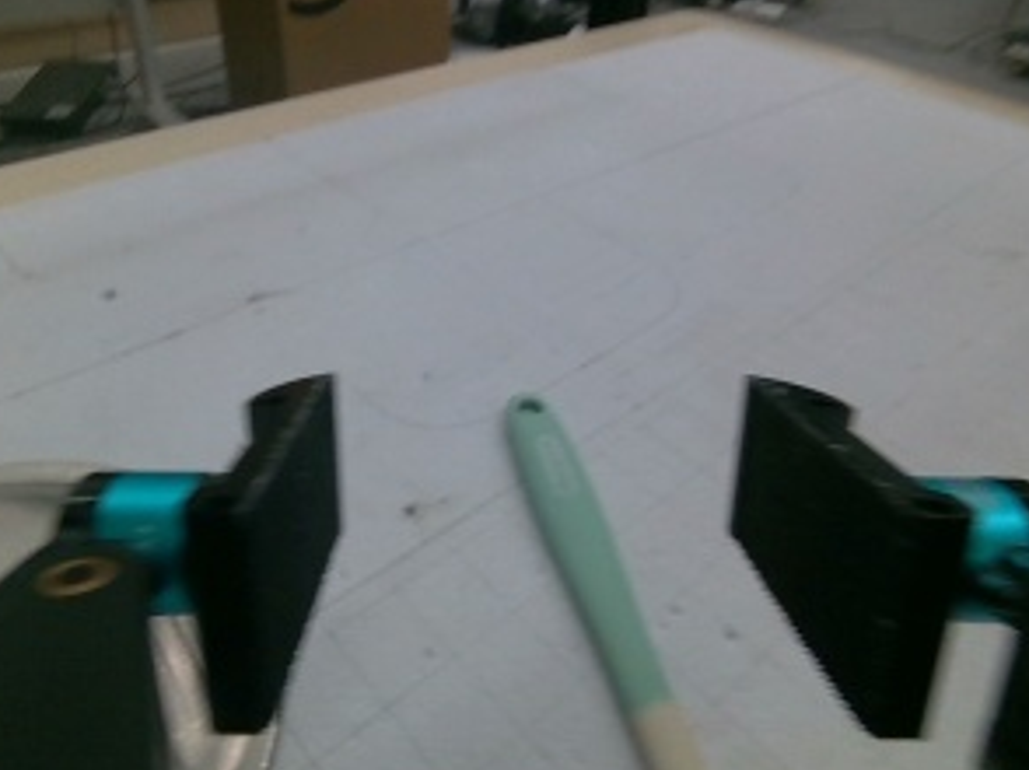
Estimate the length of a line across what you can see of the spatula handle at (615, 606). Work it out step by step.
Real span: about 1.6 cm
Edge pixels: (580, 622), (635, 598)
Span in the image = sqrt((635 - 580)^2 + (622 - 598)^2) = 60 px
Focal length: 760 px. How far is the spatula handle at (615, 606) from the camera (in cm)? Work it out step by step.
Distance = focal length * real span / span in the image = 760 * 1.6 / 60 = 20.3 cm
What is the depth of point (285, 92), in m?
1.792
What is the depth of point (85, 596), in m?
0.062
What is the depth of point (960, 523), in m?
0.070
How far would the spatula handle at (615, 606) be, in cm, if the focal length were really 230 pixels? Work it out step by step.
Distance = focal length * real span / span in the image = 230 * 1.6 / 60 = 6.1 cm
